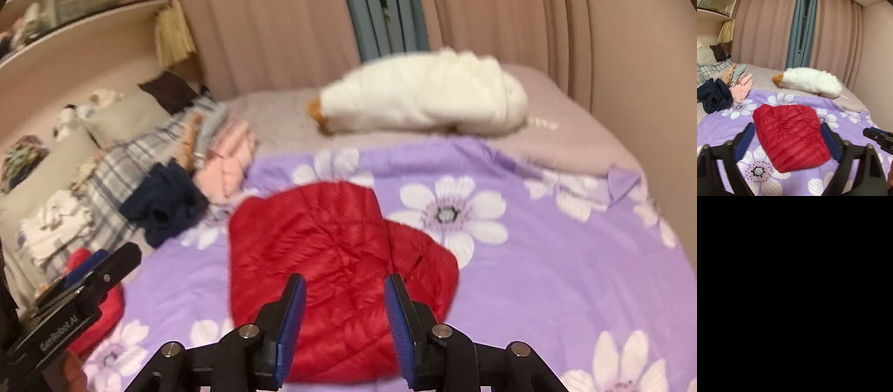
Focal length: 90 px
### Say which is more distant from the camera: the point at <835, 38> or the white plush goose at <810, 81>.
point at <835, 38>

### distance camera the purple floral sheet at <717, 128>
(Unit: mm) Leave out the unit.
305

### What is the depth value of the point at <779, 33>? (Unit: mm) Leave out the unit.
1125

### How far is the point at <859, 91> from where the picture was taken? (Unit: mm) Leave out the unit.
1237

